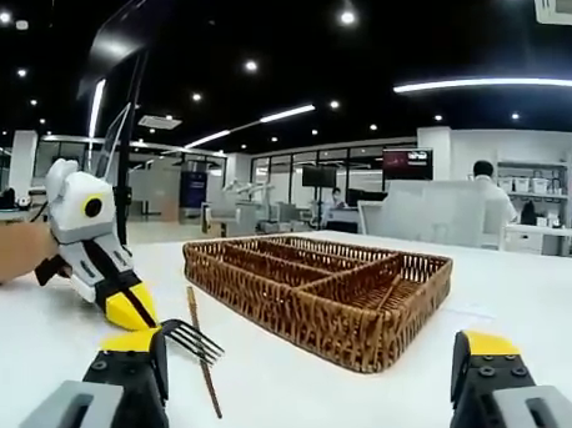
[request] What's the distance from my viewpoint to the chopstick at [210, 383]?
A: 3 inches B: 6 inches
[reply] B
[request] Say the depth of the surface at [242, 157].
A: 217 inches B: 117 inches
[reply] A
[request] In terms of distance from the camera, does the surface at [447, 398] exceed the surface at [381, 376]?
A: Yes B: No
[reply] B
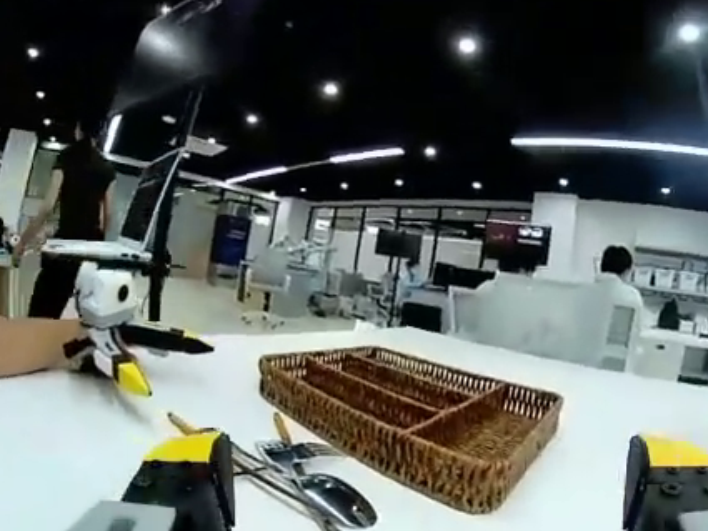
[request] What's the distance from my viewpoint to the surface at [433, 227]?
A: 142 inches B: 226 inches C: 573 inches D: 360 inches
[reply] B
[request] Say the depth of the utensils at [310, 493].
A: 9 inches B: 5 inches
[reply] A
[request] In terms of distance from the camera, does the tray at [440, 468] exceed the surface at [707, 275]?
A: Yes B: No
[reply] B
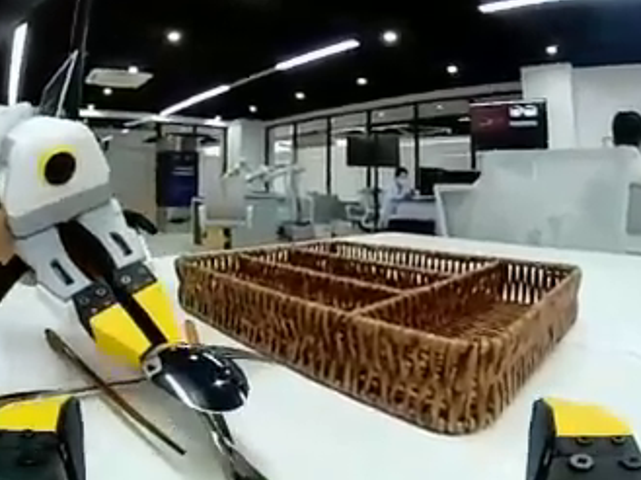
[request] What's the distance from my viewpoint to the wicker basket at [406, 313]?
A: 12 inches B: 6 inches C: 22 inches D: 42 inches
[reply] A
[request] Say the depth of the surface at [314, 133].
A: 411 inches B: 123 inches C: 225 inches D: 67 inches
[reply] C
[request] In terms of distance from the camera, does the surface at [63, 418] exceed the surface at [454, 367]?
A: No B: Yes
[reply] A
